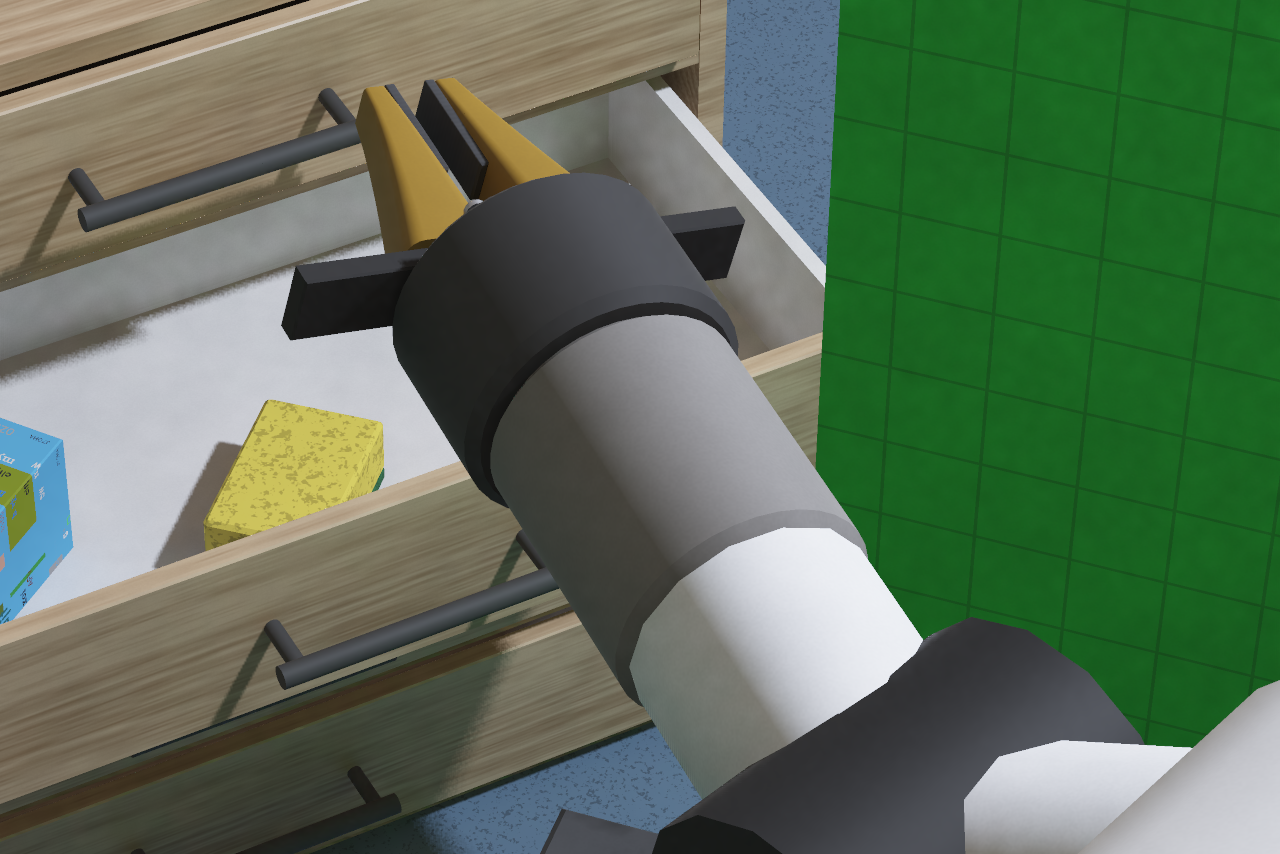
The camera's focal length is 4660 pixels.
what's the gap in depth from pixel (873, 744) to pixel (439, 186)
Answer: 0.133 meters
Is pixel (572, 164) less than 1.1 meters from the camera? (Y/N)
Answer: N
Pixel (572, 164) is how far from pixel (439, 186)?
Answer: 1.308 meters
Is distance camera to pixel (1029, 354) smaller than 0.8 meters? (Y/N)
Answer: N
Is pixel (1139, 790) at a shallower depth than pixel (749, 262)? (Y/N)
Answer: Y
Depth estimate for pixel (1095, 813), please.
Answer: 0.865 meters
Length of the straight line joining pixel (1095, 813) and pixel (873, 744)?
Answer: 0.047 meters
